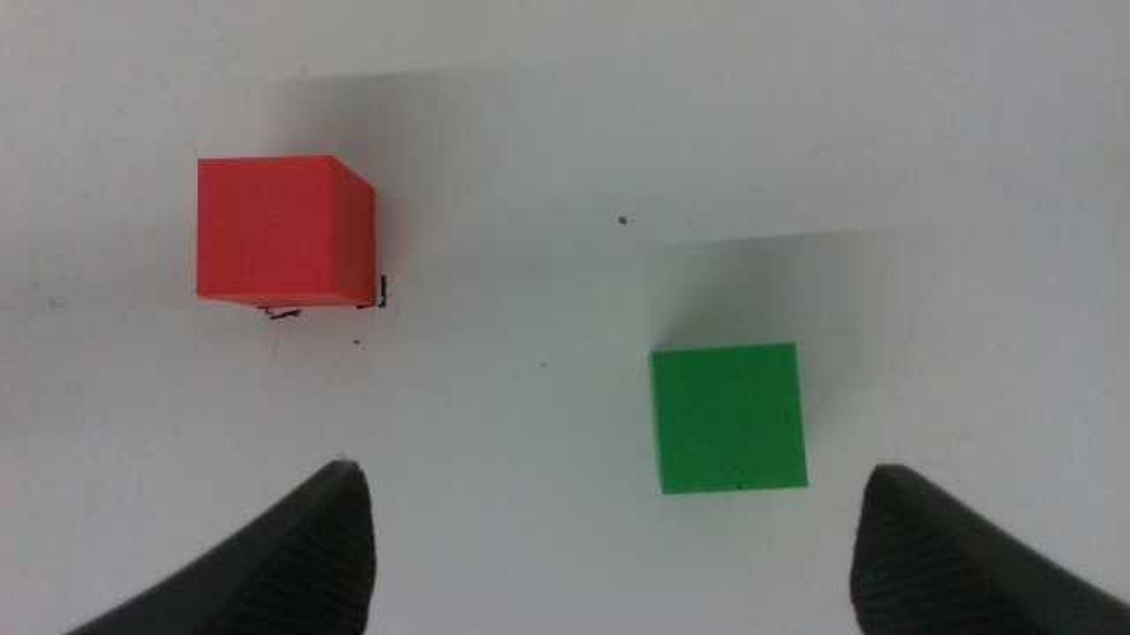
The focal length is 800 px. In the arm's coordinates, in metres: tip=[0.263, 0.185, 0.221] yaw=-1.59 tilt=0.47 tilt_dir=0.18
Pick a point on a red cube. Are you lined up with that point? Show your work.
Red cube: pixel (285, 226)
Spot straight below the gripper: (632, 449)
Offset right in the picture ≈ -0.114 m
Offset up in the picture ≈ 0.076 m
Picture right, in the arm's axes = (cos(yaw), sin(yaw)) = (cos(-1.59), sin(-1.59)) = (-0.019, -1.000)
Picture up, in the arm's axes = (-sin(yaw), cos(yaw)) = (1.000, -0.019)
Move = offset right * picture right + offset up * picture up = -0.114 * (-0.019, -1.000) + 0.076 * (1.000, -0.019) = (0.078, 0.113) m
Goal = tip + move = (0.263, 0.185) + (0.078, 0.113) = (0.341, 0.298) m
Length of the move = sqrt(0.078^2 + 0.113^2) = 0.137 m
Lined up (within 0.02 m)? 0.137 >= 0.02, so no
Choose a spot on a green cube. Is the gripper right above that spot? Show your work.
Green cube: pixel (728, 418)
Spot straight below the gripper: (632, 449)
Offset right in the picture ≈ 0.033 m
Offset up in the picture ≈ 0.014 m
Picture right, in the arm's axes = (cos(yaw), sin(yaw)) = (cos(-1.59), sin(-1.59)) = (-0.019, -1.000)
Picture up, in the arm's axes = (-sin(yaw), cos(yaw)) = (1.000, -0.019)
Move = offset right * picture right + offset up * picture up = 0.033 * (-0.019, -1.000) + 0.014 * (1.000, -0.019) = (0.013, -0.033) m
Goal = tip + move = (0.263, 0.185) + (0.013, -0.033) = (0.276, 0.152) m
Length of the move = sqrt(0.013^2 + (-0.033)^2) = 0.035 m
Lined up (within 0.02 m)? 0.035 >= 0.02, so no
